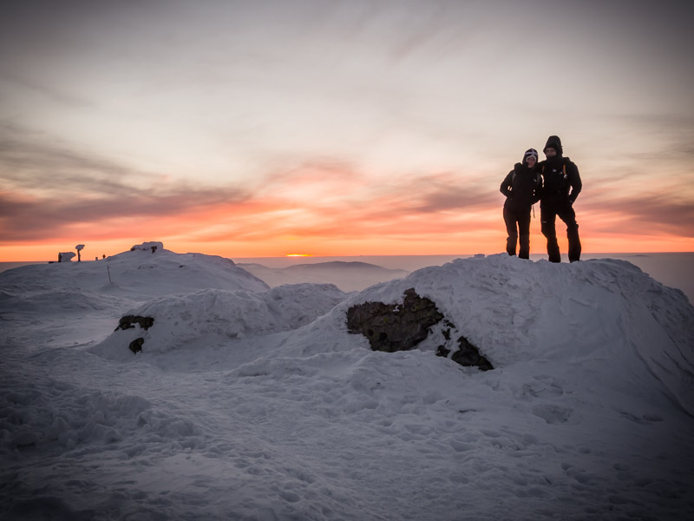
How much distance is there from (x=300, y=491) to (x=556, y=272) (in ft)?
24.0

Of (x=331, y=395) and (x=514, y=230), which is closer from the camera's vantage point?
(x=331, y=395)

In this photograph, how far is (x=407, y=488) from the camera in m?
4.28

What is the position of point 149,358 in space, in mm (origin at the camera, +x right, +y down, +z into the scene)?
(-5122, 2533, 10141)

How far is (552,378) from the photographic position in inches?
273

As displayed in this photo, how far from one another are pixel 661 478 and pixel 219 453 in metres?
5.15

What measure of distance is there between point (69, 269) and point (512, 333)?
3132 cm

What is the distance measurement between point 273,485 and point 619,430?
5.01 m

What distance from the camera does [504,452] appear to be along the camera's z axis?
5.03 meters

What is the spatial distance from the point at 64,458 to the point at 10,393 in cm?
214

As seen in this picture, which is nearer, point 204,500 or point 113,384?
point 204,500

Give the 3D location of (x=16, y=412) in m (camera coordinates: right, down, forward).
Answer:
(-4.30, 1.98, 5.08)

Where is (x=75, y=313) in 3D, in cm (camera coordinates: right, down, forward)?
(-1215, 234, 1745)

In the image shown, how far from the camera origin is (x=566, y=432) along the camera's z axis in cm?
559

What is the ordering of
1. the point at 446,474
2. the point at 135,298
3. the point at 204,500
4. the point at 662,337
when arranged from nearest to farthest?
the point at 204,500, the point at 446,474, the point at 662,337, the point at 135,298

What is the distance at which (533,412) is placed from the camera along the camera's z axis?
6.18 meters

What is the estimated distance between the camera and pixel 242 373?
8.12 m

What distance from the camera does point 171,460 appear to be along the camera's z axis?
430cm

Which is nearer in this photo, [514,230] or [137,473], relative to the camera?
[137,473]

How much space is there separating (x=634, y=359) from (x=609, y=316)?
3.03 feet

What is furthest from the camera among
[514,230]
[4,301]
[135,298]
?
[135,298]

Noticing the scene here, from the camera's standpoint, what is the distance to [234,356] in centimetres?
1025

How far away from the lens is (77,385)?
6414 mm
